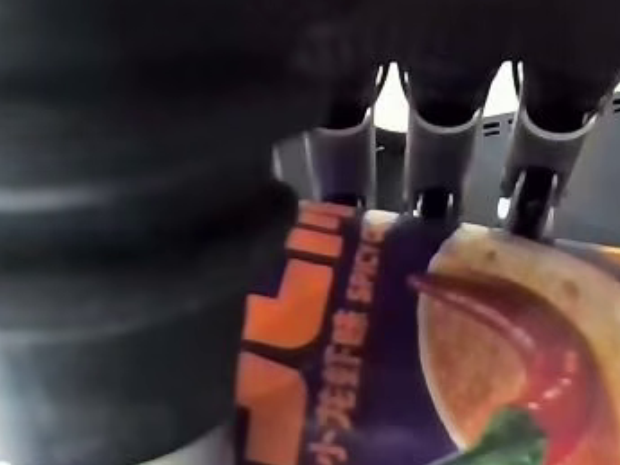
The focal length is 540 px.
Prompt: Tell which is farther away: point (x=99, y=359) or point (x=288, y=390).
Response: My answer is point (x=288, y=390).

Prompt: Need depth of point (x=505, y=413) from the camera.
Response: About 8.5 centimetres from the camera.

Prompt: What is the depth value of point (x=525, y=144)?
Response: Estimated at 12.0 centimetres.

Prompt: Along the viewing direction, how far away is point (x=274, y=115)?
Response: Depth: 5.4 centimetres.

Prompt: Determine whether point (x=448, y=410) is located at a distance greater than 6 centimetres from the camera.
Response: yep

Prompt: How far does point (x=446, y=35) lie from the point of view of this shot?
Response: Around 7.2 centimetres.

